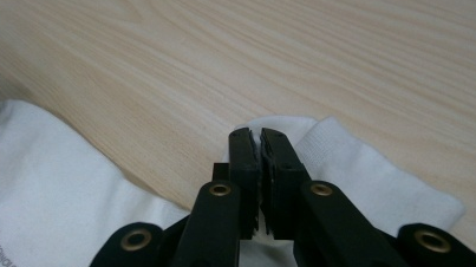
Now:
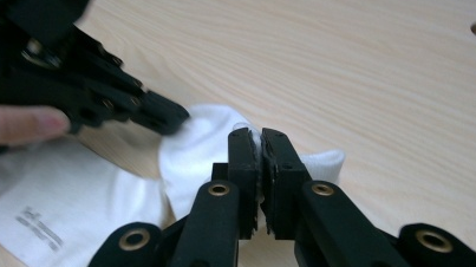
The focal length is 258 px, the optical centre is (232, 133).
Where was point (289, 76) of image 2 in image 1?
[322, 14]
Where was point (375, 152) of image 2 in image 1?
[452, 124]
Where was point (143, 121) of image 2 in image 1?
moved
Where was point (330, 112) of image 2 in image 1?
[383, 67]
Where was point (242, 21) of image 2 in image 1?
out of view
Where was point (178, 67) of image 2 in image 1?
[166, 4]
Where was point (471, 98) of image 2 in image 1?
out of view
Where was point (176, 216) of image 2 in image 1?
hidden
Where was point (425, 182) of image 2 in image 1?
out of view
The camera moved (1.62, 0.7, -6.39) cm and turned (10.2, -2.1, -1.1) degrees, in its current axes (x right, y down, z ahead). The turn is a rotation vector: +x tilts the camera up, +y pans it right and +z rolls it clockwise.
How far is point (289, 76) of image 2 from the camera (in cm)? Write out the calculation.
Match in image 1: (322, 14)
Lens distortion: small
Without the rotation = (322, 14) rotated by (-10.2, 2.1, 1.1) degrees = (329, 67)
Shift in x = 329 − 289 = 40 px
Pixels from centre = 329 − 232 = 97 px
Depth = (focal length × move right − pixels from centre × move ahead) ÷ shift = (258 × 1.62 − 97 × (-6.39)) ÷ 40 = (417.96 − (-619.83)) ÷ 40 = 1037.79 ÷ 40 = 25.9 cm
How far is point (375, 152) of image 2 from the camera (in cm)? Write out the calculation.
Match in image 1: (452, 124)
Lens distortion: small
Without the rotation = (452, 124) rotated by (-10.2, 2.1, 1.1) degrees = (471, 175)
Shift in x = 471 − 375 = 96 px
Pixels from centre = 471 − 232 = 239 px
Depth = (focal length × move right − pixels from centre × move ahead) ÷ shift = (258 × 1.62 − 239 × (-6.39)) ÷ 96 = (417.96 − (-1527.21)) ÷ 96 = 1945.17 ÷ 96 = 20.3 cm
